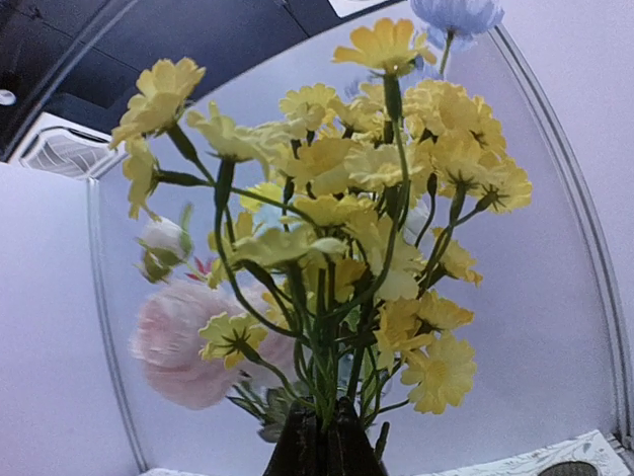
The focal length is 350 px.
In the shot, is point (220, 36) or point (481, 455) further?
point (220, 36)

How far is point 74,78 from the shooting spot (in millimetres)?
2283

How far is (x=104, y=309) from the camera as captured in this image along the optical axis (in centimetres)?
89.4

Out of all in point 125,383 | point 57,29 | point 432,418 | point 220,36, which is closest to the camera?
point 432,418

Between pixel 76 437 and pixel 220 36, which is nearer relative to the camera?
pixel 76 437

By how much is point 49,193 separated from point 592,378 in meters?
1.389

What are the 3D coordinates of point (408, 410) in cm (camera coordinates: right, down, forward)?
(16.3, 30.9, 55.2)

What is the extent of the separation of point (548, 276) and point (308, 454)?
0.562 metres

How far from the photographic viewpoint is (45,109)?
1.914 m

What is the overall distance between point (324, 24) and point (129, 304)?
3.116 m

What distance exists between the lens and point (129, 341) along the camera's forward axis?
85.0cm

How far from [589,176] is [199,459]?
3.401 ft

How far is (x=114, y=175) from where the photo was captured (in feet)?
3.075

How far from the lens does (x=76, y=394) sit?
72.6 centimetres

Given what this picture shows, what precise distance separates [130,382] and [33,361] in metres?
0.292

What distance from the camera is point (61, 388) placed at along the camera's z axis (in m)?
0.691

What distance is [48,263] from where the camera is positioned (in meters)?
0.774

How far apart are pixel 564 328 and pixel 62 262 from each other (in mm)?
1210

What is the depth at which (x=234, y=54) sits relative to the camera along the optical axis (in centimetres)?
293.2

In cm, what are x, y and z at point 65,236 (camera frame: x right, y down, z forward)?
(-75.8, -0.3, 85.3)

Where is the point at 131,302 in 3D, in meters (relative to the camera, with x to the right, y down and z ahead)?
(-0.515, 0.179, 0.854)

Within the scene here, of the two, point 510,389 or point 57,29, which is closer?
point 510,389

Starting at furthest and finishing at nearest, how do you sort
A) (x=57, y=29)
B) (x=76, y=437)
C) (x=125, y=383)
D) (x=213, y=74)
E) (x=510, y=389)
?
(x=213, y=74) → (x=57, y=29) → (x=125, y=383) → (x=76, y=437) → (x=510, y=389)
